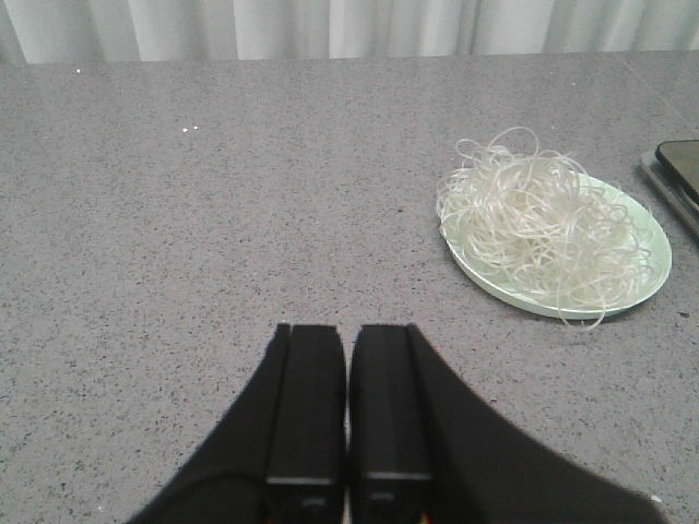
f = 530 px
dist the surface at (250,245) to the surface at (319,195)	3.5 inches
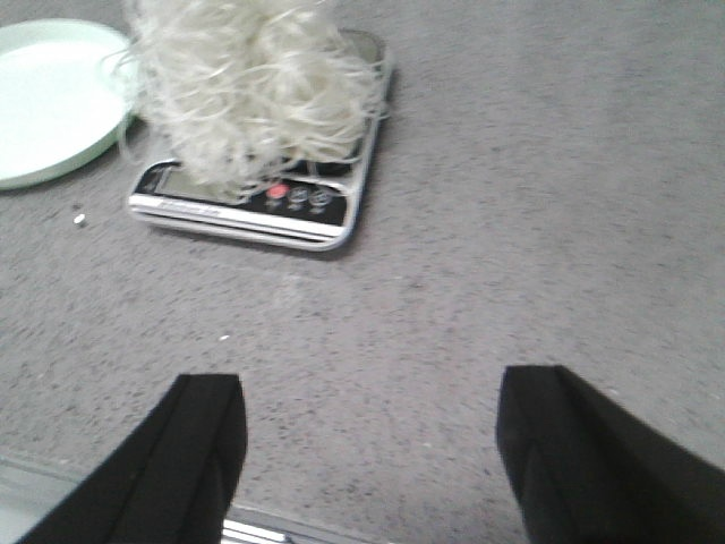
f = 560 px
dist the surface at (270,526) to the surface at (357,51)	12.7 inches
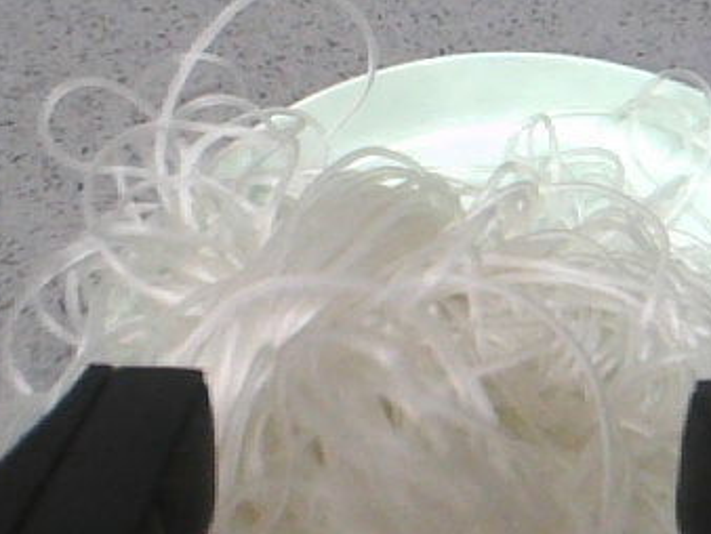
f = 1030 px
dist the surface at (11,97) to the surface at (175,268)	4.3 inches
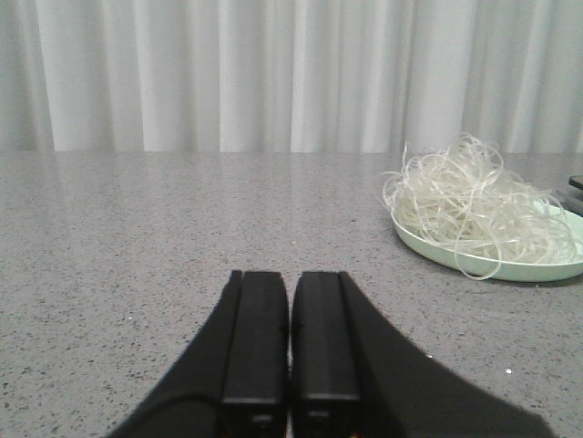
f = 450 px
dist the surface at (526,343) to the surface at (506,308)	1.6 inches
